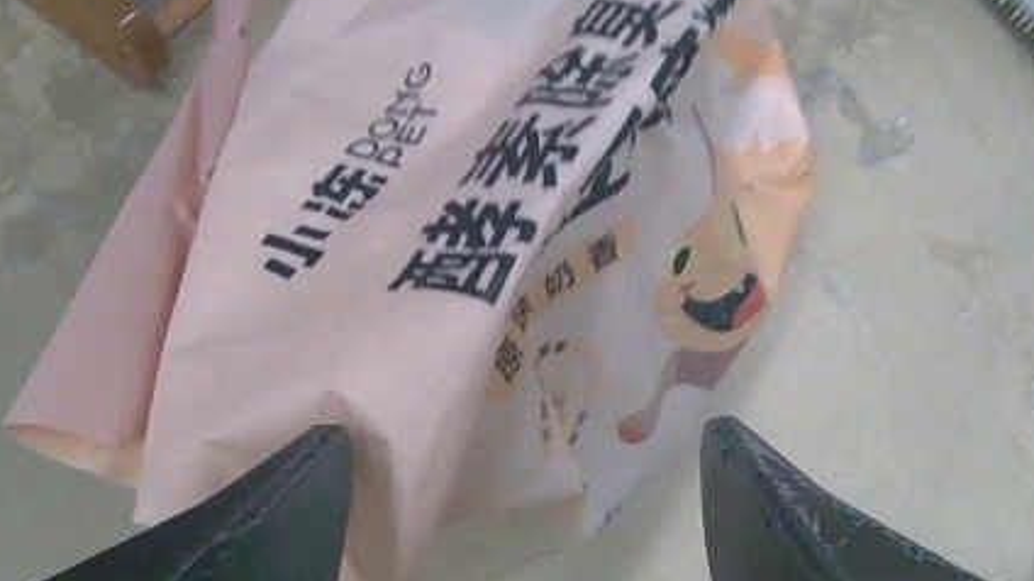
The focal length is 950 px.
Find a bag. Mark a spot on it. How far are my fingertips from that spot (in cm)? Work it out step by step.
Where the fingertips would meet: pixel (523, 441), depth ≈ 14.8 cm
Bag: pixel (479, 225), depth ≈ 17.3 cm
Ahead = object depth − fingertip depth = 17.3 − 14.8 = 2.5 cm
Right of the fingertips ≈ -0.9 cm
Down from the fingertips ≈ -3.5 cm
Straight-line distance = √(ahead² + right² + down²) = √(2.5² + (-0.9)² + (-3.5)²) = 4.4 cm
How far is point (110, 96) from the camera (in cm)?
35.0
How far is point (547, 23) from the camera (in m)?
0.221
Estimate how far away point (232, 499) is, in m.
0.107
